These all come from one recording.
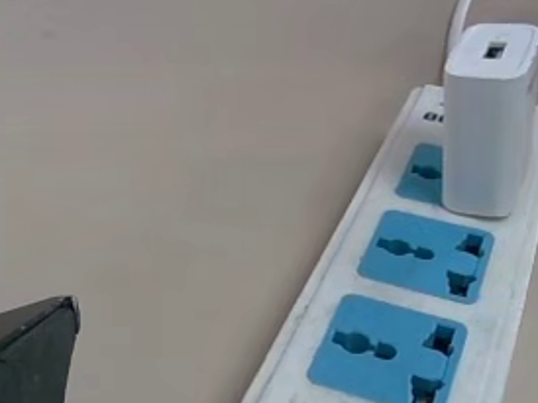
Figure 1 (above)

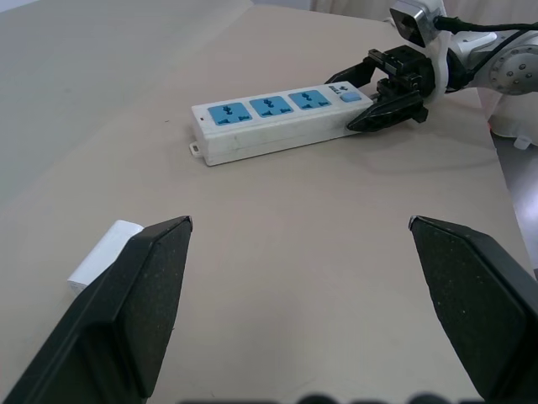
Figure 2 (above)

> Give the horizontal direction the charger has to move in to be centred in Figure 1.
left
